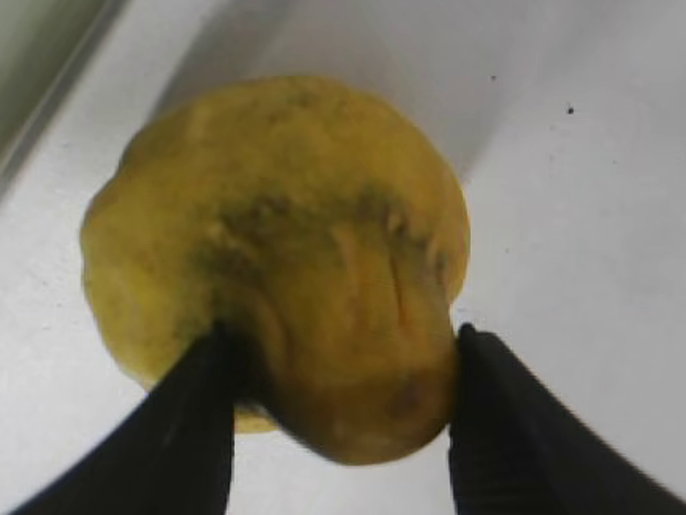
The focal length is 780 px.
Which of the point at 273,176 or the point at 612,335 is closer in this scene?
the point at 273,176

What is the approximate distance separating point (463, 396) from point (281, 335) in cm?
2.7

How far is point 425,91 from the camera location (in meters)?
0.182

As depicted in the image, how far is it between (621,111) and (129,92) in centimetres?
11.7

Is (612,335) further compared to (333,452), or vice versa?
(612,335)

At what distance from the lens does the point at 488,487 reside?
0.328ft

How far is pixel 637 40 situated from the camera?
0.183 meters

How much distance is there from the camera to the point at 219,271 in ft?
0.393

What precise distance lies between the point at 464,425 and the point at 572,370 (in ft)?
0.365

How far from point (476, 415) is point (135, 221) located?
6.3 cm

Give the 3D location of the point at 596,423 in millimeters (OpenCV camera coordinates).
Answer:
(71, 46, 219)

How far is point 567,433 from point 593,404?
13.7cm

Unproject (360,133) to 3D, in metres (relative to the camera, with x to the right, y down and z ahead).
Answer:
(0.003, -0.020, 0.127)

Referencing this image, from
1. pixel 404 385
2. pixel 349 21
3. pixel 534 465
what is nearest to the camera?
pixel 534 465

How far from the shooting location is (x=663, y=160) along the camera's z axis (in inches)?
7.64

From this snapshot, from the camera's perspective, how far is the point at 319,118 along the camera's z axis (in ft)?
0.419

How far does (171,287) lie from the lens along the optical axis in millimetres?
124

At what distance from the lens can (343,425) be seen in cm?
10.7

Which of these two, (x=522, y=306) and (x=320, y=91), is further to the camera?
(x=522, y=306)

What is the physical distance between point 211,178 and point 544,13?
0.097 metres

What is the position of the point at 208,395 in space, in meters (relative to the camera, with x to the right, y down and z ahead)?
(-0.017, 0.017, 0.100)

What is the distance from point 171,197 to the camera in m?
0.126

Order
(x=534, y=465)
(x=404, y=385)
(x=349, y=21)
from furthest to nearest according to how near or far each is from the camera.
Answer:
(x=349, y=21)
(x=404, y=385)
(x=534, y=465)
